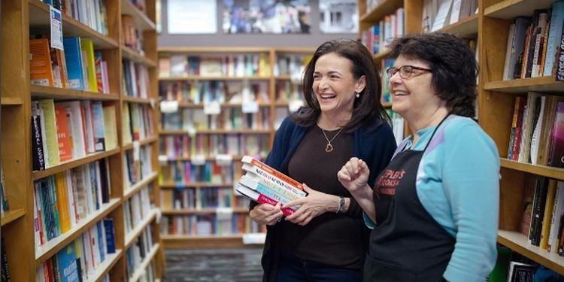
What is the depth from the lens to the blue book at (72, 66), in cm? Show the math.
Edges: (71, 36), (77, 89)
True span across the view ~ 23.7 cm
Apparent span = sqrt((77 - 71)**2 + (89 - 36)**2) = 53 px
Focal length ~ 480 px
Depth = focal length * true span / apparent span = 480 * 23.7 / 53 = 214.6 cm
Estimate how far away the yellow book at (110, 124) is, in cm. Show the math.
Edges: (109, 104), (111, 149)
True span across the view ~ 24.8 cm
Apparent span = sqrt((111 - 109)**2 + (149 - 104)**2) = 45 px
Depth = focal length * true span / apparent span = 480 * 24.8 / 45 = 264.5 cm
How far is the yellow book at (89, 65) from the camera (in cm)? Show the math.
Edges: (85, 38), (95, 92)
True span across the view ~ 26.7 cm
Apparent span = sqrt((95 - 85)**2 + (92 - 38)**2) = 55 px
Depth = focal length * true span / apparent span = 480 * 26.7 / 55 = 233.0 cm
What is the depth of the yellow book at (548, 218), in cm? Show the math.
Edges: (552, 179), (543, 249)
True span across the view ~ 24.4 cm
Apparent span = sqrt((552 - 543)**2 + (249 - 179)**2) = 71 px
Depth = focal length * true span / apparent span = 480 * 24.4 / 71 = 165.0 cm
